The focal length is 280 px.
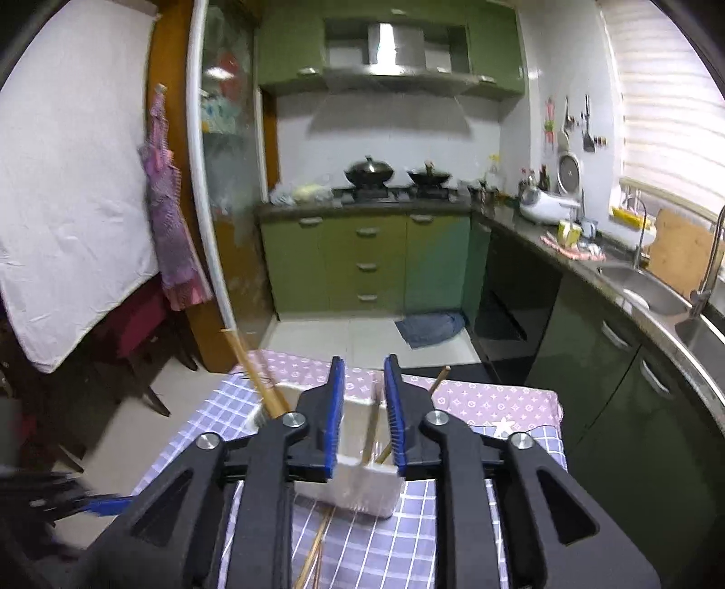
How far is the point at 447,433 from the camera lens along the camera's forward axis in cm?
7.2

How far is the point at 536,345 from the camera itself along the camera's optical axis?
3.084ft

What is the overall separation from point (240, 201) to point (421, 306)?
1322 millimetres

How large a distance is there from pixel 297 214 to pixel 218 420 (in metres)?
1.378

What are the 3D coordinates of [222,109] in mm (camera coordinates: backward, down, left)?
(-1017, -932, 677)

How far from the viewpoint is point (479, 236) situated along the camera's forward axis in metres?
1.462

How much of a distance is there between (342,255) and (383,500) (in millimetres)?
1545

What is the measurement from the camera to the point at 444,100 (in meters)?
1.643

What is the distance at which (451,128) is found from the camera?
5.746 feet

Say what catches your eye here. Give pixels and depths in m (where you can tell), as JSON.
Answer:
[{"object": "chopsticks", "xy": [316, 548]}, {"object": "sink", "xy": [653, 290]}, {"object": "holder", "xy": [358, 480], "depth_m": 0.200}]

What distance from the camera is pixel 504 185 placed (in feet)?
5.999

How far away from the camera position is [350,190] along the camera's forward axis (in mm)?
1885

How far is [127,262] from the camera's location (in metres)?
0.846

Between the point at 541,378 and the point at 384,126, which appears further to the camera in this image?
the point at 384,126

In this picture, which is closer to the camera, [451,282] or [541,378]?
[541,378]

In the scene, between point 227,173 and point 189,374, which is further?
point 189,374

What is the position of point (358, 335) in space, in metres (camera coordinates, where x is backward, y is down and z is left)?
(-1.805, 0.237, 0.011)

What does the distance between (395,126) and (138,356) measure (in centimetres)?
219.7
